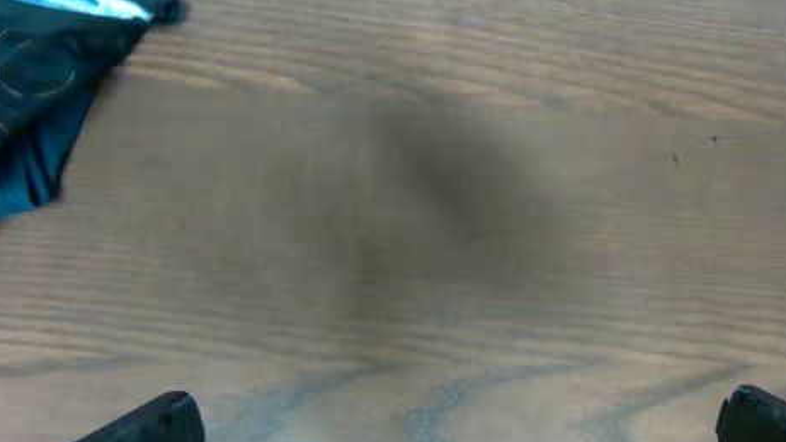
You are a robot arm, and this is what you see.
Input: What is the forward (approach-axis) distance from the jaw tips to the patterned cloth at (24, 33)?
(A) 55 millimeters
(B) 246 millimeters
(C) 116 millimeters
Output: (B) 246 millimeters
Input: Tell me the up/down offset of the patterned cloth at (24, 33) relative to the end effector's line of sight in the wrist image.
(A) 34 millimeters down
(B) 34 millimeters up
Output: (B) 34 millimeters up
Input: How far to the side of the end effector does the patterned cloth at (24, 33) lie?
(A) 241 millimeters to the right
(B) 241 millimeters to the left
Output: (B) 241 millimeters to the left
